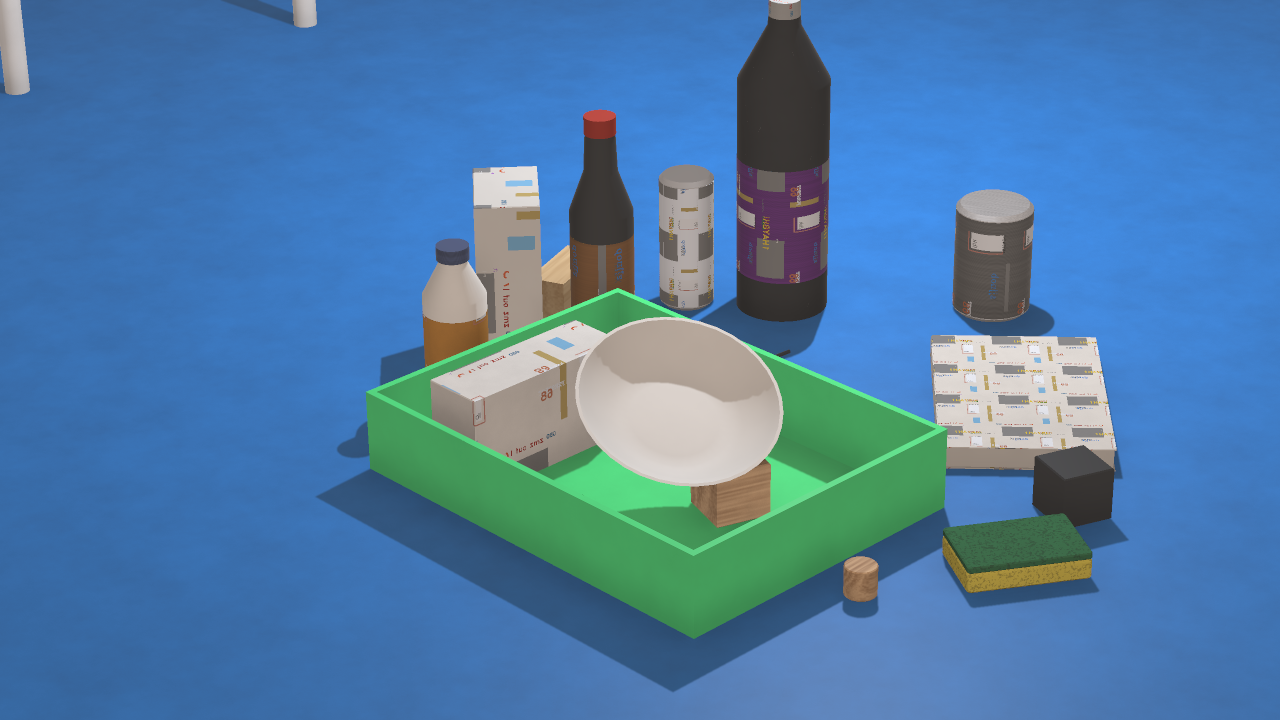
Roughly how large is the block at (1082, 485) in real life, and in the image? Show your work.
True span ≈ 6.6 cm
Endpoints: (1033, 483), (1112, 487)
Apparent span = √((1112 − 1033)² + (487 − 483)²) = 79 px
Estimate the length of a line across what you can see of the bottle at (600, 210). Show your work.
True span ≈ 17.2 cm
Endpoints: (599, 110), (602, 293)
Apparent span = √((602 − 599)² + (293 − 110)²) = 183 px
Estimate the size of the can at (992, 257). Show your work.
True span ≈ 12.5 cm
Endpoints: (990, 321), (995, 190)
Apparent span = √((995 − 990)² + (321 − 190)²) = 131 px
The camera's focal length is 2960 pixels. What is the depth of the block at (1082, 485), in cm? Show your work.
Depth = focal length × true span ÷ apparent span = 2960 × 6.6 ÷ 79 = 247.3 cm
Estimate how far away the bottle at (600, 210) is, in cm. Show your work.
Depth = focal length × true span ÷ apparent span = 2960 × 17.2 ÷ 183 = 278.2 cm
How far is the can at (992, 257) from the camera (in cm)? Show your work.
Depth = focal length × true span ÷ apparent span = 2960 × 12.5 ÷ 131 = 282.4 cm
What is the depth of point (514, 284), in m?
2.71
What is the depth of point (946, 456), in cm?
256.5
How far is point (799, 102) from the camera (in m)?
2.74
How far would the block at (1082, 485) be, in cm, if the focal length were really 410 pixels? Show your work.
Depth = focal length × true span ÷ apparent span = 410 × 6.6 ÷ 79 = 34.3 cm
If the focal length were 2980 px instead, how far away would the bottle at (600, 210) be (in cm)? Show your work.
Depth = focal length × true span ÷ apparent span = 2980 × 17.2 ÷ 183 = 280.1 cm
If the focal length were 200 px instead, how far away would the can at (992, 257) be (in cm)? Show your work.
Depth = focal length × true span ÷ apparent span = 200 × 12.5 ÷ 131 = 19.1 cm
